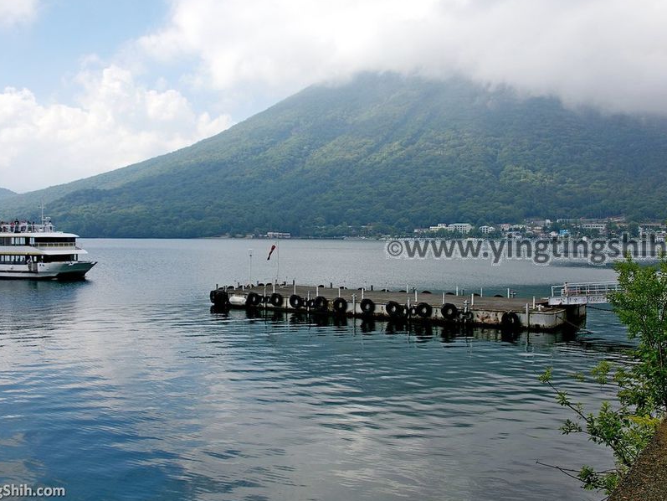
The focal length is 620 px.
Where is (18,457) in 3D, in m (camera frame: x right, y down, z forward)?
(-9.84, 6.48, 19.16)

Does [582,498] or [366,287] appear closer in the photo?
[582,498]

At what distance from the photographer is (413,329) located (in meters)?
45.2

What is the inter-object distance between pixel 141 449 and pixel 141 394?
273 inches

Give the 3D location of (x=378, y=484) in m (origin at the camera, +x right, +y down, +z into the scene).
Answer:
(1.25, 6.53, 17.47)

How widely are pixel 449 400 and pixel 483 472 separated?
777cm

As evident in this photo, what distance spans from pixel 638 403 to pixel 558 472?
303 centimetres

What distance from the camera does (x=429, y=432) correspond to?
21681 millimetres

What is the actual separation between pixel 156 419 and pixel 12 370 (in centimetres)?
1189

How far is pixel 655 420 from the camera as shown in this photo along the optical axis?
540 inches

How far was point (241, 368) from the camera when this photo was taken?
31904 mm

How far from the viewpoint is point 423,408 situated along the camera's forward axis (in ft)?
81.2

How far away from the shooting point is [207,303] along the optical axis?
60.1 metres

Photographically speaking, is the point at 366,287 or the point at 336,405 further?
the point at 366,287

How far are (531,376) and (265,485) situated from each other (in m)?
17.8

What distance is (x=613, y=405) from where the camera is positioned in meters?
25.2

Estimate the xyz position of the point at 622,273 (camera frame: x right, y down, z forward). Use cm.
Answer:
(957, 76, 2097)

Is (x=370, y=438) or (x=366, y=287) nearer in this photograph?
(x=370, y=438)

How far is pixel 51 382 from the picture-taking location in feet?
92.9

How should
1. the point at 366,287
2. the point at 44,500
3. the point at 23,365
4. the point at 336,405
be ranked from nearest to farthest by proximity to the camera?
the point at 44,500
the point at 336,405
the point at 23,365
the point at 366,287

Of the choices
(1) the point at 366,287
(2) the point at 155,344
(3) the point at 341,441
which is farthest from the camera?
(1) the point at 366,287

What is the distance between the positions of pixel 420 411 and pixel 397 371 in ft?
23.9

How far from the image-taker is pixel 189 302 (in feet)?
198
